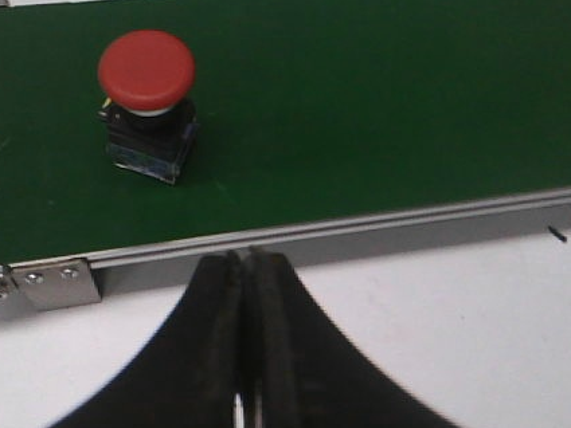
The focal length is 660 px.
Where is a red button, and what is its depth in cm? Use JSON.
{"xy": [147, 69], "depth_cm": 25.9}
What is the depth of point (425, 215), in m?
0.323
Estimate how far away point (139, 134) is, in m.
0.287
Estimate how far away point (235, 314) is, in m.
0.102
